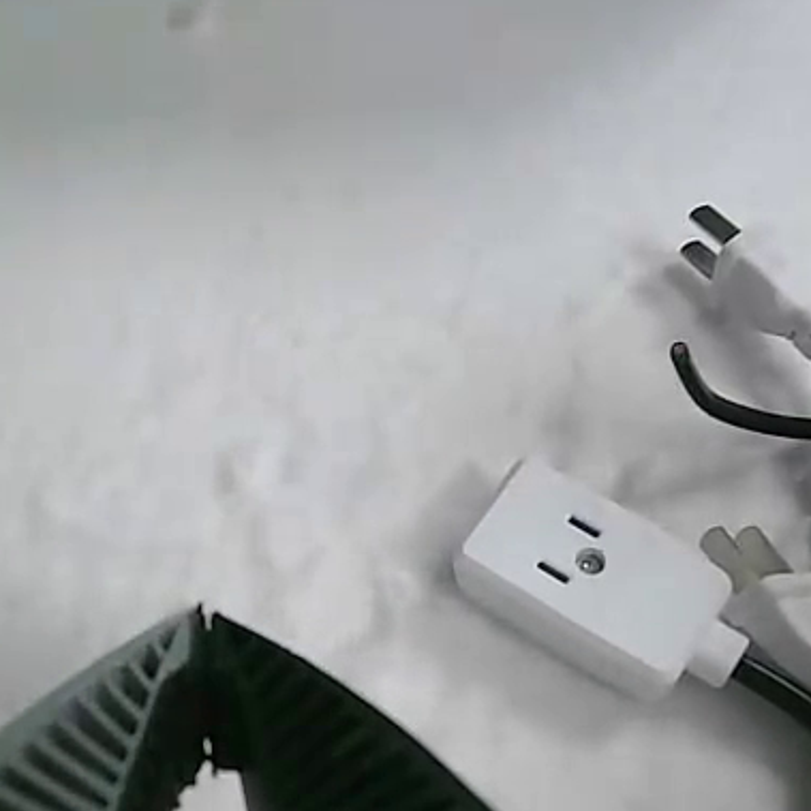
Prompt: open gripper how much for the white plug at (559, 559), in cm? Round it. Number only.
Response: 3

